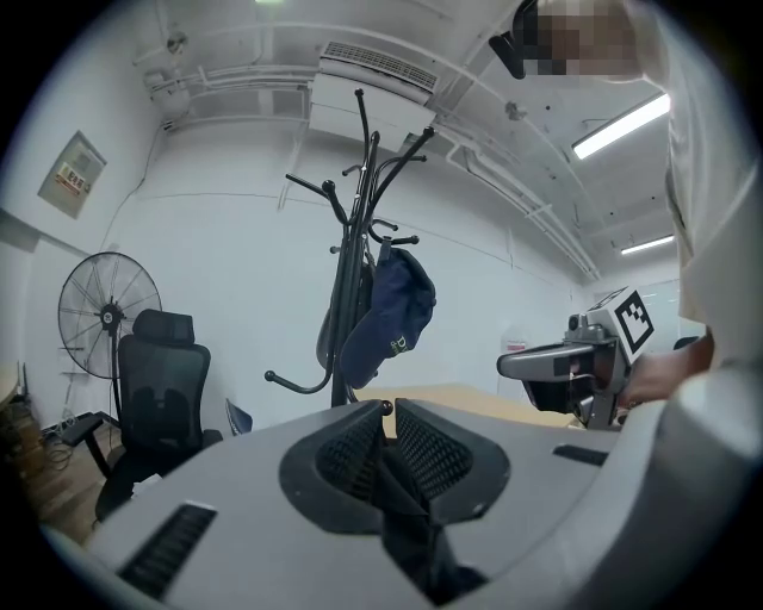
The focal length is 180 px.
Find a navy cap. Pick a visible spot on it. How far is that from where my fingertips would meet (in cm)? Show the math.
Where the fingertips would meet: at (395, 388), depth ≈ 11.0 cm
Navy cap: at (388, 331), depth ≈ 30.1 cm
Forward = object depth - fingertip depth = 30.1 - 11.0 = 19.1 cm
Right of the fingertips ≈ 0.0 cm
Down from the fingertips ≈ -0.9 cm
Total distance = √(forward² + right² + down²) = √(19.1² + 0.0² + (-0.9)²) = 19.1 cm
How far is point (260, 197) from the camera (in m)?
1.126
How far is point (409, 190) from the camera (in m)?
1.557
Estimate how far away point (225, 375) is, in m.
0.910
